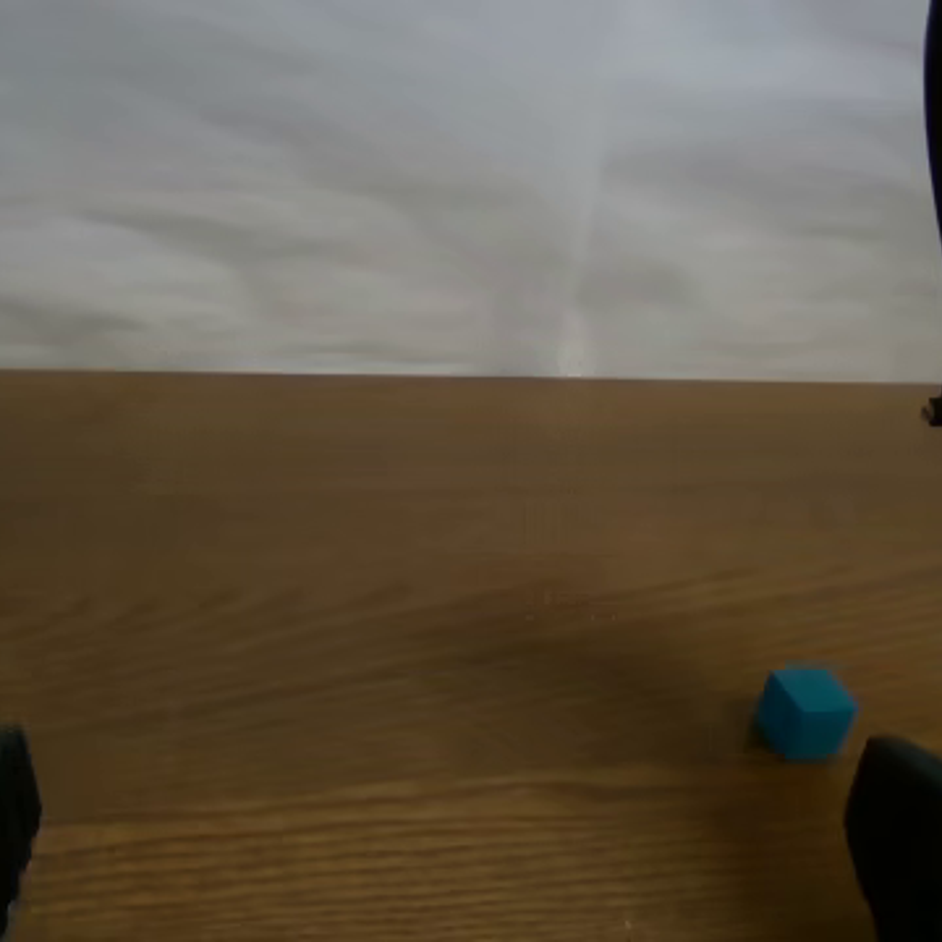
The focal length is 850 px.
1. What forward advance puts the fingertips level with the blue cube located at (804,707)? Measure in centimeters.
20.0 centimeters.
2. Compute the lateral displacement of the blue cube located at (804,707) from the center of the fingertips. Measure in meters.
Right: 0.137 meters.
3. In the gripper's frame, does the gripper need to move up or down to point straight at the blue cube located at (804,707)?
Down.
